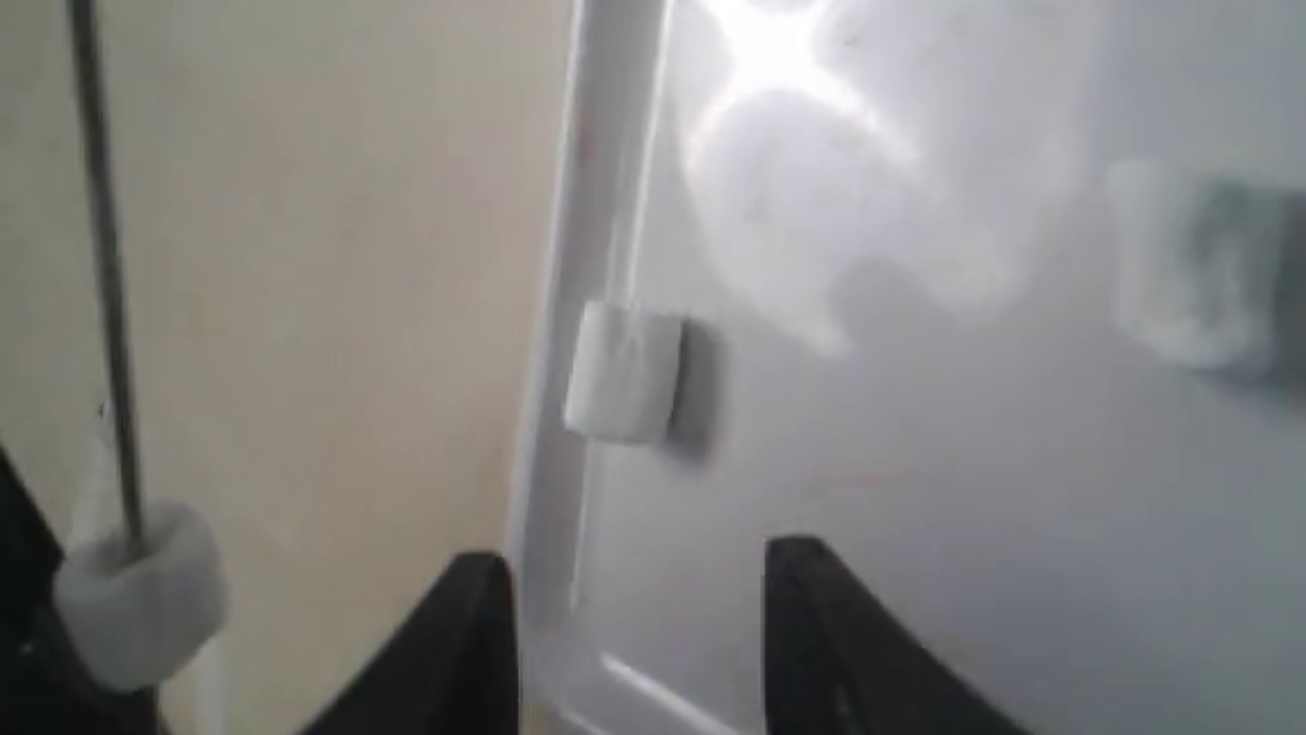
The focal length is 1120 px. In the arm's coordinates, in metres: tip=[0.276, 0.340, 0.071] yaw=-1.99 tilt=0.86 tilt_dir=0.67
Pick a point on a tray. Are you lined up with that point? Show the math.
Tray: pixel (875, 49)
Going straight down, the gripper lands at: (989, 552)
Error right in the image ≈ -0.021 m
Error up in the image ≈ 0.082 m
Image right, in the arm's axes = (cos(yaw), sin(yaw)) = (cos(-1.99), sin(-1.99)) = (-0.407, -0.913)
Image up, in the arm's axes = (-sin(yaw), cos(yaw)) = (0.913, -0.407)
Move = error right × image right + error up × image up = -0.021 × (-0.407, -0.913) + 0.082 × (0.913, -0.407) = (0.083, -0.014) m
Target = tip + move = (0.276, 0.340) + (0.083, -0.014) = (0.359, 0.326) m
Distance to move = √(0.083² + (-0.014)²) = 0.084 m
Lined up (within 0.02 m)? 0.084 ≥ 0.02, so no
